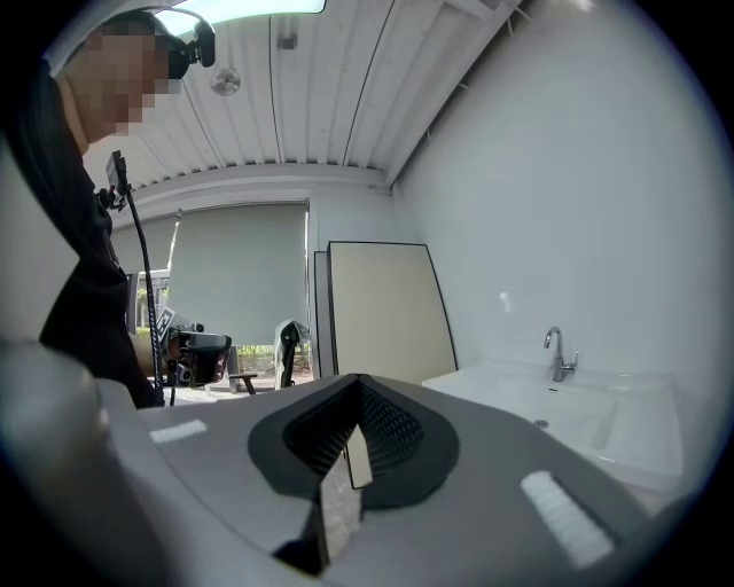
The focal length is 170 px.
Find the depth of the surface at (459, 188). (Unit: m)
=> 1.1 m
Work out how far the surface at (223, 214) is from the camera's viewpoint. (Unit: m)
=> 1.7 m
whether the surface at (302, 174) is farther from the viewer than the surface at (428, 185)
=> Yep
